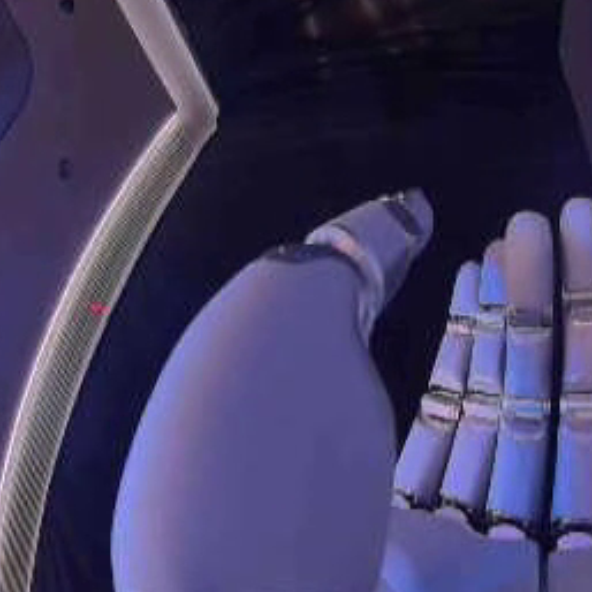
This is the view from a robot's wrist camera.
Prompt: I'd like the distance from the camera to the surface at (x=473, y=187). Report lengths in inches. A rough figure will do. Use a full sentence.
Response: Seen from the camera, the surface at (x=473, y=187) lies at a depth of 26 inches.

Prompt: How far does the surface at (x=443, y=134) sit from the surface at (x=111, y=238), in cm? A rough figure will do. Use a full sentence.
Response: The estimated distance from the surface at (x=443, y=134) to the surface at (x=111, y=238) is 136 centimetres.

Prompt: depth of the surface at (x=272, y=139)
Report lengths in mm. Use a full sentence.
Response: The estimated depth of the surface at (x=272, y=139) from the camera is 1170 millimetres.

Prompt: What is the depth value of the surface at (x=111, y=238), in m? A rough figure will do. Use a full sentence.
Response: Seen from the camera, the surface at (x=111, y=238) lies at a depth of 1.31 metres.

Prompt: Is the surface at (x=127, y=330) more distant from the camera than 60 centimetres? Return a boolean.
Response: True

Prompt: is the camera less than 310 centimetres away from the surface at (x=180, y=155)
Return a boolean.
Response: True

